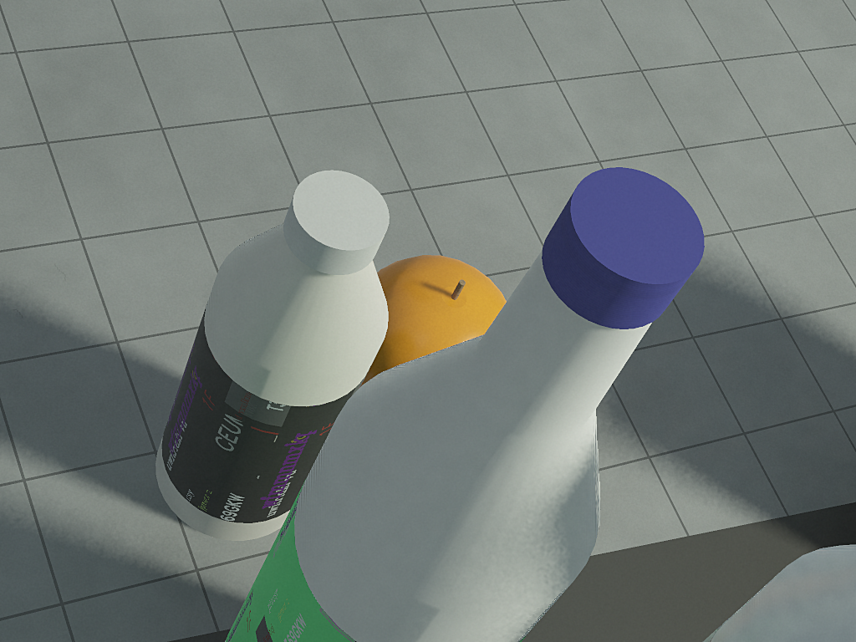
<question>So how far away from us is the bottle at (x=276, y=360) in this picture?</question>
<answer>The distance between the lens and the bottle at (x=276, y=360) is 51.0 cm.</answer>
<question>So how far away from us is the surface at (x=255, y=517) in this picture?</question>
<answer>The distance between the lens and the surface at (x=255, y=517) is 59.2 cm.</answer>
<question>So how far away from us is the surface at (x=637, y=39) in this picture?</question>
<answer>The distance between the lens and the surface at (x=637, y=39) is 82.7 cm.</answer>
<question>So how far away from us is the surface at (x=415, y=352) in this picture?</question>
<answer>The distance between the lens and the surface at (x=415, y=352) is 61.1 cm.</answer>
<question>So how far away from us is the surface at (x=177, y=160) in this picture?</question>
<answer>The distance between the lens and the surface at (x=177, y=160) is 69.7 cm.</answer>
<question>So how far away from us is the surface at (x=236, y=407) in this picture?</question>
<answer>The distance between the lens and the surface at (x=236, y=407) is 53.4 cm.</answer>
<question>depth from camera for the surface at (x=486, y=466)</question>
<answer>In this image, the depth of the surface at (x=486, y=466) is roughly 38.3 cm.</answer>
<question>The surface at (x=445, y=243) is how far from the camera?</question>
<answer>The surface at (x=445, y=243) appears at a camera distance of 71.6 cm.</answer>
